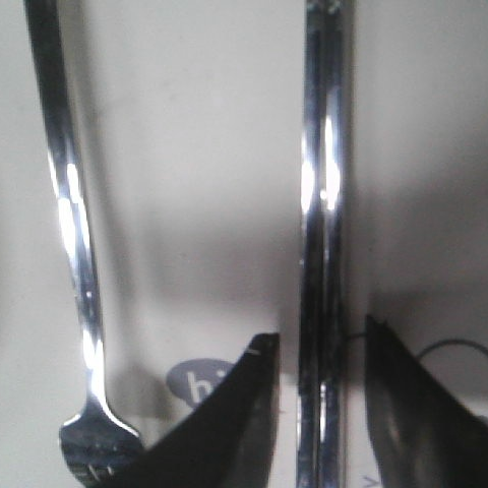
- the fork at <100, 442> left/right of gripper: left
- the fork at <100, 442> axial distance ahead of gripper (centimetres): 0.5
